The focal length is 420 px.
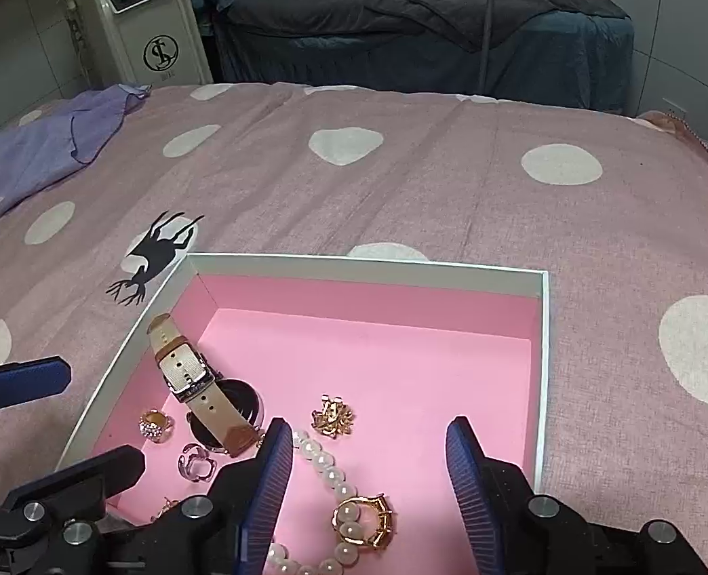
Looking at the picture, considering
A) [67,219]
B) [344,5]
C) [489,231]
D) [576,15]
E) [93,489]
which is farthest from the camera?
[344,5]

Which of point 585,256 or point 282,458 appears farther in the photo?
point 585,256

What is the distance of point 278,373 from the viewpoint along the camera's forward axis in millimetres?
220

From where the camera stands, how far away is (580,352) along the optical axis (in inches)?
7.46

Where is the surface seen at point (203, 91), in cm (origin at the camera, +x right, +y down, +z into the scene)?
(-23.0, -30.2, 55.7)

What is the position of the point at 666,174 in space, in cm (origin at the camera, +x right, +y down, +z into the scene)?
(26.1, -10.2, 26.9)

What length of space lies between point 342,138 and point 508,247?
21.0cm

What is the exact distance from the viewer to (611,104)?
0.82m

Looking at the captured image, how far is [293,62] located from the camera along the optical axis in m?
1.20

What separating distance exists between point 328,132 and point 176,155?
0.17 meters

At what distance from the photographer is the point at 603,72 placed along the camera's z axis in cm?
73.4

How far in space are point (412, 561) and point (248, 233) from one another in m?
0.24

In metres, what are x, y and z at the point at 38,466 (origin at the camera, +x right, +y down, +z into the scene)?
(-0.200, 0.107, 0.188)

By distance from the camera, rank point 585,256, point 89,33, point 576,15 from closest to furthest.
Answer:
point 585,256 < point 576,15 < point 89,33

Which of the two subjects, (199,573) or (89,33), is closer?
(199,573)

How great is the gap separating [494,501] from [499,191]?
25.4cm

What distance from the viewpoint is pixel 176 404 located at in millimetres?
218

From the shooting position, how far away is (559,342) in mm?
197

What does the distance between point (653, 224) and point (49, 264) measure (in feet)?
1.69

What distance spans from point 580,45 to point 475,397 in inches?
32.58

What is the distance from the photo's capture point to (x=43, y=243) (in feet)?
1.17

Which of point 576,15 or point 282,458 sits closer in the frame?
point 282,458

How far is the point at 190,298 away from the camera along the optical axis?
0.24 meters
